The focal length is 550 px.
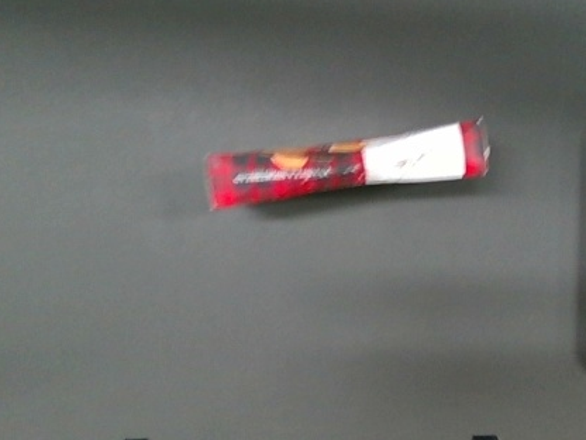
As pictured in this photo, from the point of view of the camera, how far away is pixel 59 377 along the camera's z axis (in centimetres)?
55.7

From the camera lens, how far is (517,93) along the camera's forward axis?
493 mm

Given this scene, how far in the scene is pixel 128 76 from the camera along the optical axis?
0.529 m

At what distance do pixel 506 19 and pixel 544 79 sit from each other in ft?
0.211

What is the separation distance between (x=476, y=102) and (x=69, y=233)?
403 mm

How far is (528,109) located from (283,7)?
9.49 inches

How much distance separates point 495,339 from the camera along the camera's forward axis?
1.668 feet

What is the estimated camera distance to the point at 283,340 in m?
0.530

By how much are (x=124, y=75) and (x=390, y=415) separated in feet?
1.345

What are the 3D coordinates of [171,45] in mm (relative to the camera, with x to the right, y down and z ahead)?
(-109, -156, 523)

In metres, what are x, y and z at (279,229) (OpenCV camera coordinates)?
(-0.011, 0.010, 0.524)

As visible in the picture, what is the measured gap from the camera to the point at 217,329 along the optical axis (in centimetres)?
53.7

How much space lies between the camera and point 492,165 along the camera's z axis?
19.64 inches

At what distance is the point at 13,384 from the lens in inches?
22.13

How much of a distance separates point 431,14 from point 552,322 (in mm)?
309

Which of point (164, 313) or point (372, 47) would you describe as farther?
point (164, 313)

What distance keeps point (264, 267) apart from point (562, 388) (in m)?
0.318

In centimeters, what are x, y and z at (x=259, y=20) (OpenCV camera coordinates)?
(-2.8, -17.8, 51.4)

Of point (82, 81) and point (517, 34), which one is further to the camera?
point (82, 81)

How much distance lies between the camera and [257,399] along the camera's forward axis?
537 millimetres
